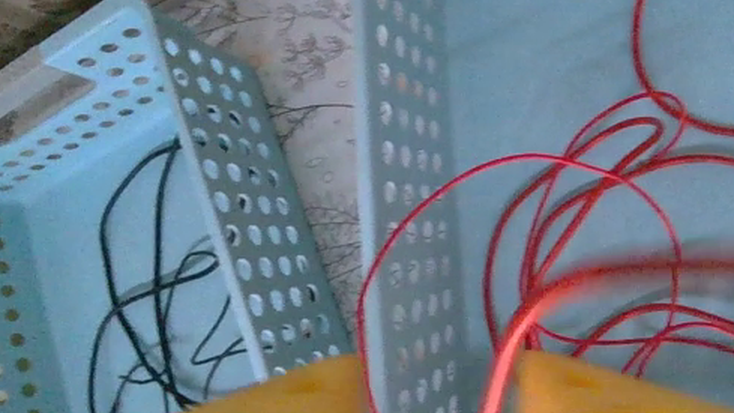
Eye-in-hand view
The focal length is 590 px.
whats the distance gripper tips -> the light blue basket at (x=123, y=83)
Use centimetres. Approx. 27.1 centimeters
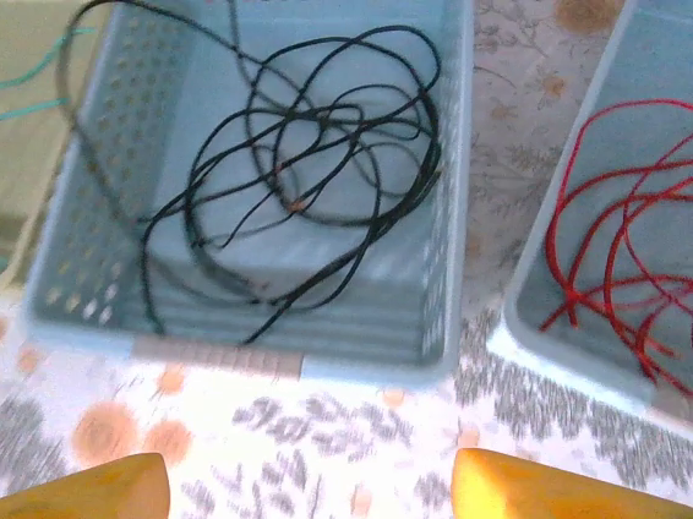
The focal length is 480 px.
whats the distance gripper tips -> the light blue basket at (x=389, y=333)
Use centimetres. Approx. 20.0 centimeters
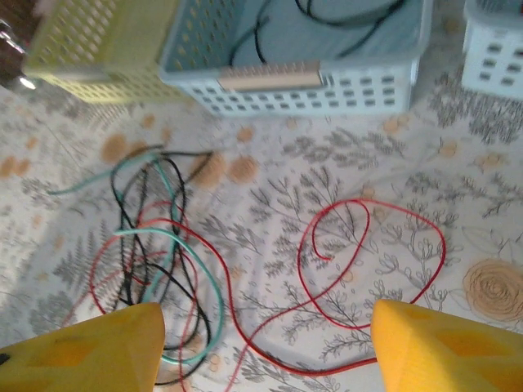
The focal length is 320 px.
whats the distance gripper tips -> the light blue basket at (x=302, y=82)
Use centimetres. Approx. 17.6 centimeters
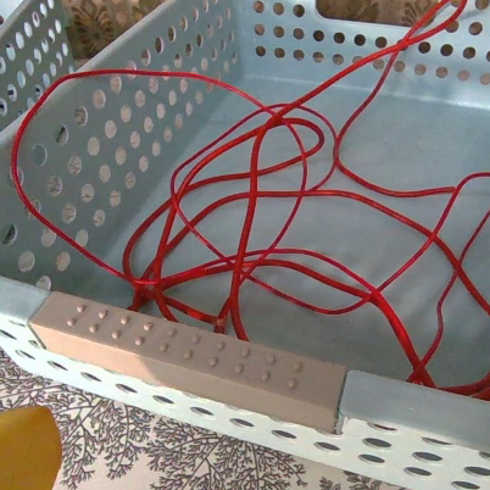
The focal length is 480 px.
whats the distance gripper tips -> the light blue basket at (x=488, y=98)
Use centimetres. Approx. 30.2 centimeters
